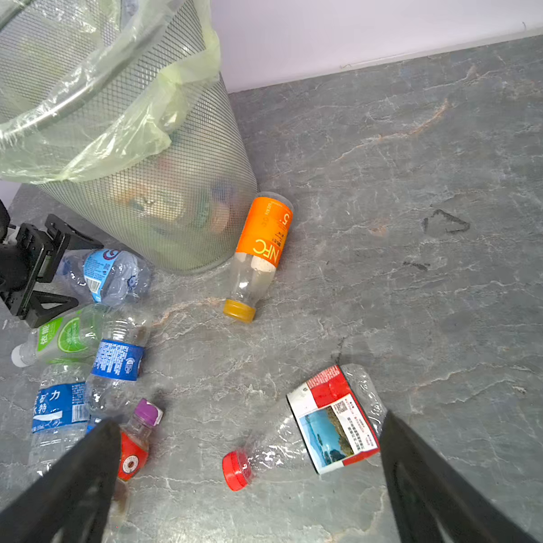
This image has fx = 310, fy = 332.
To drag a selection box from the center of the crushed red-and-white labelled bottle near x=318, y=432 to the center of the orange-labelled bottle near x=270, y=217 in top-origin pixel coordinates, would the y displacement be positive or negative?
negative
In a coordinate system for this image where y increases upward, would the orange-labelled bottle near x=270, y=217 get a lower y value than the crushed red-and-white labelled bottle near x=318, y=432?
no
